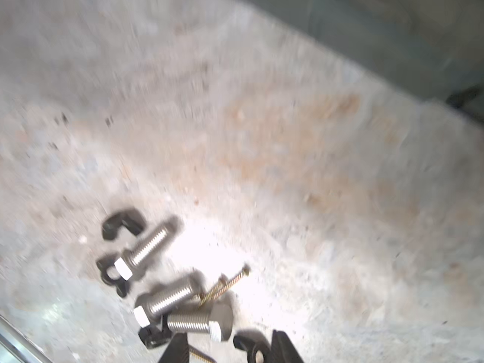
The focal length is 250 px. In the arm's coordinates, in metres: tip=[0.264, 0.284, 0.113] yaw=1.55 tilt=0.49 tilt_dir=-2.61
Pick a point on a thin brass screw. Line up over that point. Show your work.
Thin brass screw: pixel (242, 274)
Spot straight below the gripper: (263, 267)
Error right in the picture ≈ -0.016 m
Error up in the picture ≈ -0.006 m
Picture right, in the arm's axes = (cos(yaw), sin(yaw)) = (cos(1.55), sin(1.55)) = (0.021, 1.000)
Picture up, in the arm's axes = (-sin(yaw), cos(yaw)) = (-1.000, 0.021)
Move = error right × picture right + error up × picture up = -0.016 × (0.021, 1.000) + (-0.006) × (-1.000, 0.021) = (0.006, -0.016) m
Target = tip + move = (0.264, 0.284) + (0.006, -0.016) = (0.270, 0.268) m
Length of the move = √(0.006² + (-0.016)²) = 0.017 m
Lined up to begin with (within 0.02 m)? 0.017 < 0.02, so yes
